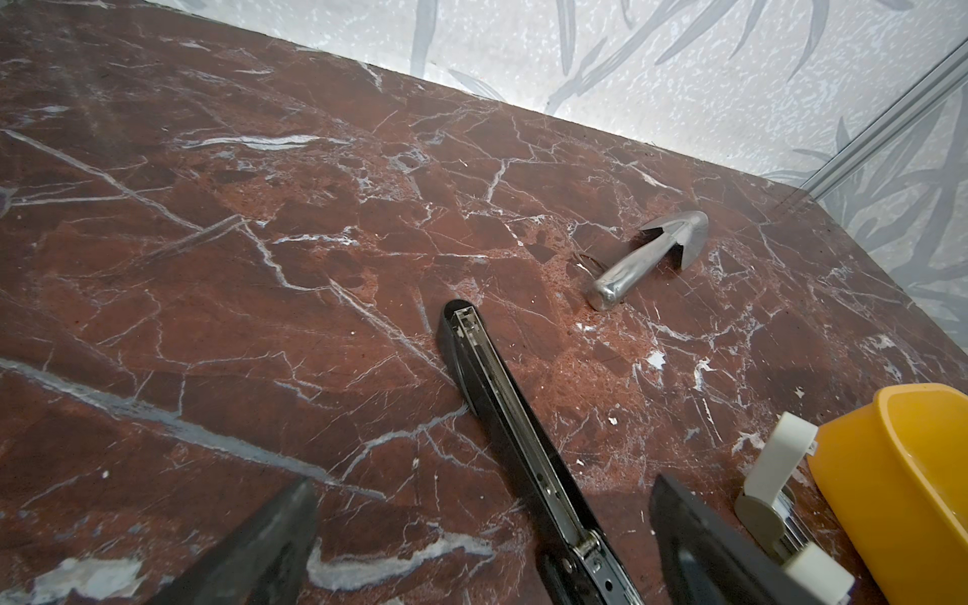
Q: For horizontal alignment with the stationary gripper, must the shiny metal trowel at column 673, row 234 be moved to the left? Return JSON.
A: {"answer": true}
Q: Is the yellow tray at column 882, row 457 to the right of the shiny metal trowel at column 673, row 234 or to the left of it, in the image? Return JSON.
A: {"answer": "right"}
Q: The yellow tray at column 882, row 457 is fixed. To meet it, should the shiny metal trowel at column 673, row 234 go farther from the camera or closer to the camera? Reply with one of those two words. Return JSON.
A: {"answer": "closer"}
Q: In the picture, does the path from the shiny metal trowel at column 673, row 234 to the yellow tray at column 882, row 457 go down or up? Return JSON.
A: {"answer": "down"}
